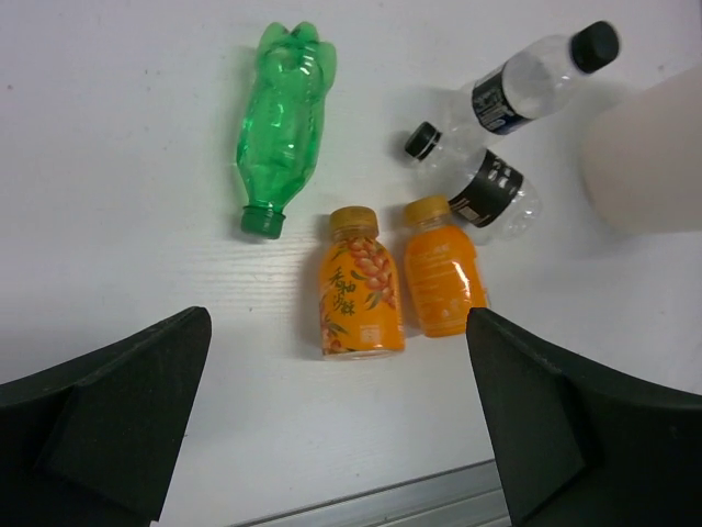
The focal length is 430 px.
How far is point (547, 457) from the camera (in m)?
0.088
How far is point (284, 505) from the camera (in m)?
0.339
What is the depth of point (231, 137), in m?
0.341
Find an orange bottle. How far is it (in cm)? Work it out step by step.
Position in the image: (440, 253)
Edges: (425, 197), (457, 333)
Size in pixels = sqrt((457 - 425)**2 + (333 - 197)**2) = 140 px
True size ~ 11.6 cm
Distance from the camera = focal length * true size / size in pixels = 430 * 11.6 / 140 = 35.6 cm
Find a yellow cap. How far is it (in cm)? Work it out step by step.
Position in the image: (430, 208)
Edges: (405, 215), (447, 202)
Size in pixels = sqrt((447 - 405)**2 + (215 - 202)**2) = 44 px
True size ~ 3.7 cm
Distance from the camera = focal length * true size / size in pixels = 430 * 3.7 / 44 = 36.2 cm
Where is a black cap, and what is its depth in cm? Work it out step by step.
Position in the image: (596, 44)
Edges: (584, 28), (606, 65)
Size in pixels = sqrt((606 - 584)**2 + (65 - 28)**2) = 43 px
True size ~ 3.0 cm
Distance from the camera = focal length * true size / size in pixels = 430 * 3.0 / 43 = 30.0 cm
